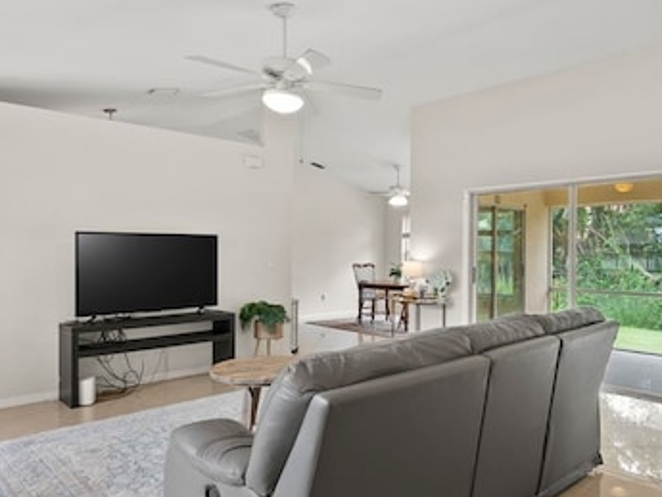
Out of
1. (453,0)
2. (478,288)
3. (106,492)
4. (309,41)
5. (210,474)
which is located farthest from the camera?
(478,288)

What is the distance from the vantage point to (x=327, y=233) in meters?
11.2

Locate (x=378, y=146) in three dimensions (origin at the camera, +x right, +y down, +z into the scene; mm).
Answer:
(804, -1601, 8825)

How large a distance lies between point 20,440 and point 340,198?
7989mm

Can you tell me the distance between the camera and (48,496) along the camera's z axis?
10.3ft

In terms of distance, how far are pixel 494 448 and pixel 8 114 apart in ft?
15.9

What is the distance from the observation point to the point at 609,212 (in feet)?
17.0

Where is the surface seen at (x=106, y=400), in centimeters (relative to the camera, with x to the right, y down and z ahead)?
(-194, 135, 516)

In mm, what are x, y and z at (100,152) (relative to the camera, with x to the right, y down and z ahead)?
(-2102, -884, 5573)

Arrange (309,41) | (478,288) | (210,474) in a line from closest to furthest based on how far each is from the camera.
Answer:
(210,474)
(309,41)
(478,288)

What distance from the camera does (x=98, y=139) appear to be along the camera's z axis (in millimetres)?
5564

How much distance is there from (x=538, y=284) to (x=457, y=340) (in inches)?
163

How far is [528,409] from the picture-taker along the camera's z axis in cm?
242

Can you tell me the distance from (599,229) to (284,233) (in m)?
3.60

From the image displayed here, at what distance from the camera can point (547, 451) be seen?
8.73ft

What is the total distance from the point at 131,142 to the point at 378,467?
4812 millimetres

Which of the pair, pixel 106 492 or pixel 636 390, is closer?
pixel 106 492

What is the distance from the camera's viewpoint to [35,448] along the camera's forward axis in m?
3.92

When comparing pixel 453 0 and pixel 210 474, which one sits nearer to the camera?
pixel 210 474

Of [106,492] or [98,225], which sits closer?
[106,492]

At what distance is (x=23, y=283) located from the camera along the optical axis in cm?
517

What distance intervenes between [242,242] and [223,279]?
1.55 ft

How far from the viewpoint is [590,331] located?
278cm
